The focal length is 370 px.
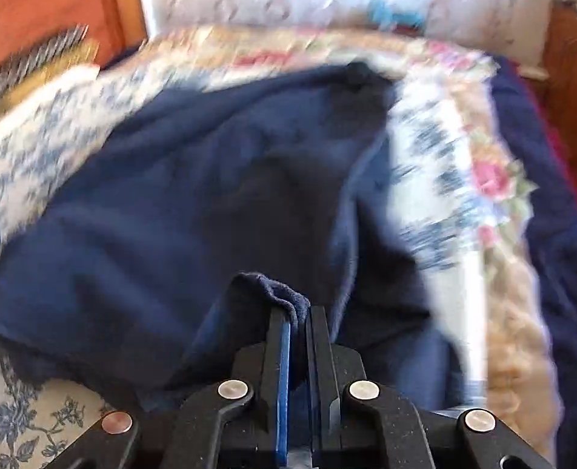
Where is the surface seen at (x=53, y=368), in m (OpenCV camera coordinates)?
(-0.148, 0.085, 0.194)

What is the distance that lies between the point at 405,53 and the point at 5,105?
4.014 ft

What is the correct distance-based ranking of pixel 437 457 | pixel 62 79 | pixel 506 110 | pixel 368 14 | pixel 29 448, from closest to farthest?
pixel 437 457 < pixel 29 448 < pixel 62 79 < pixel 506 110 < pixel 368 14

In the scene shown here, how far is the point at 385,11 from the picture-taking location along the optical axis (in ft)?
5.541

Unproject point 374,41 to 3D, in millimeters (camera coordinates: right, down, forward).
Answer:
(321, -724, 1267)

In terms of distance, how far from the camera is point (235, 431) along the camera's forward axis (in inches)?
2.79

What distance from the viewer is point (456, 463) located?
0.061 metres

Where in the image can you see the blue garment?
[190,197]

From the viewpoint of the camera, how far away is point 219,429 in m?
0.069

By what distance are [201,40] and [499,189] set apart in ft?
4.055

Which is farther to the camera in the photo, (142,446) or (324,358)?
(324,358)

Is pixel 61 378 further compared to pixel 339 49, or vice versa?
pixel 339 49

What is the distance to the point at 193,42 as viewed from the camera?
1.331 meters

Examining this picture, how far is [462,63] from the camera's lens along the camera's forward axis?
1.140 meters

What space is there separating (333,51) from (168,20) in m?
1.475

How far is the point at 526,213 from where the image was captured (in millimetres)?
605

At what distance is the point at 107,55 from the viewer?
1248 mm

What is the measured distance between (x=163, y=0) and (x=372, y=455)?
2.576 m
